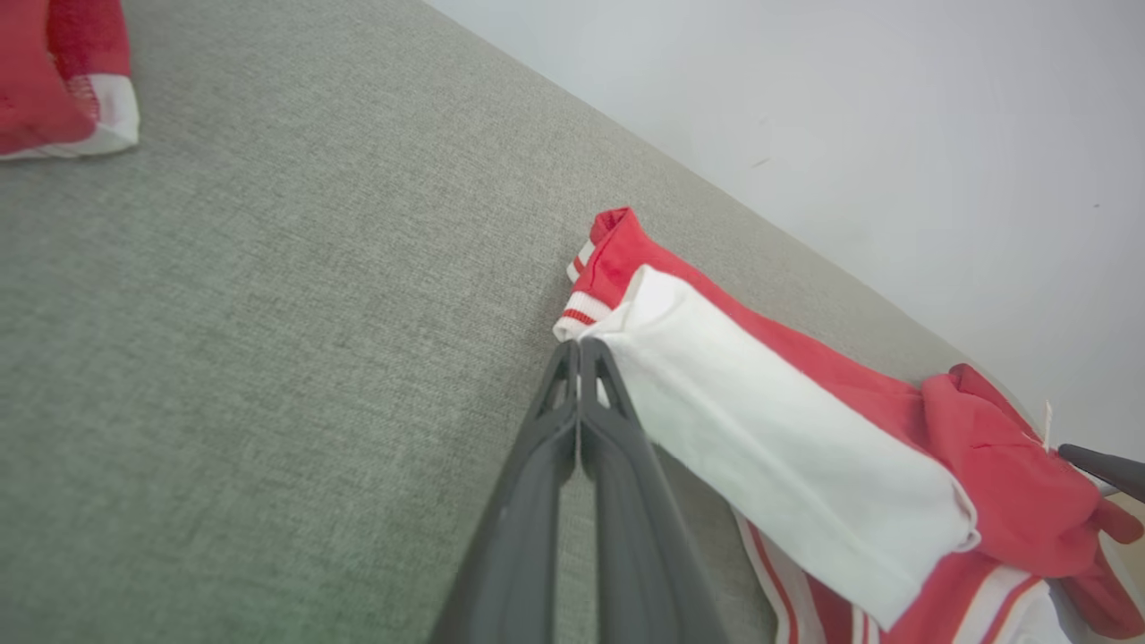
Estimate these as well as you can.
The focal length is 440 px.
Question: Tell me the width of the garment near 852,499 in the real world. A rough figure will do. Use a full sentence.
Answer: The garment near 852,499 measures 4 centimetres across.

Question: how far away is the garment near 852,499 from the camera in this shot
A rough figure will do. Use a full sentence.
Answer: Measured from the camera, the garment near 852,499 is 12 centimetres away.

